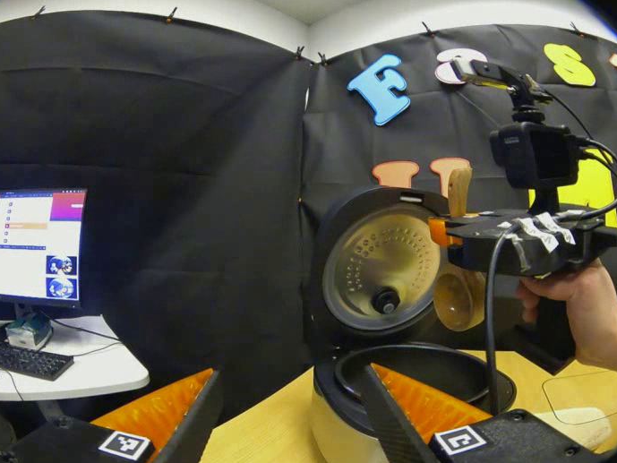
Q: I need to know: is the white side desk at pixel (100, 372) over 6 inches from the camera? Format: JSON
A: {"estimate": true}
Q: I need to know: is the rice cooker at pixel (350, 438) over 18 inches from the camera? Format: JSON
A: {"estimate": false}
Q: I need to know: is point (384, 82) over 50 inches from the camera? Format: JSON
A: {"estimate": false}
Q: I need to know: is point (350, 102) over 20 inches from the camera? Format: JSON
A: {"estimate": true}
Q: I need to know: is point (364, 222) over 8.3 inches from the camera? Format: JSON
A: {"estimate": true}
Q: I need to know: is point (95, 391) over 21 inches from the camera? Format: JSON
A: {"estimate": false}
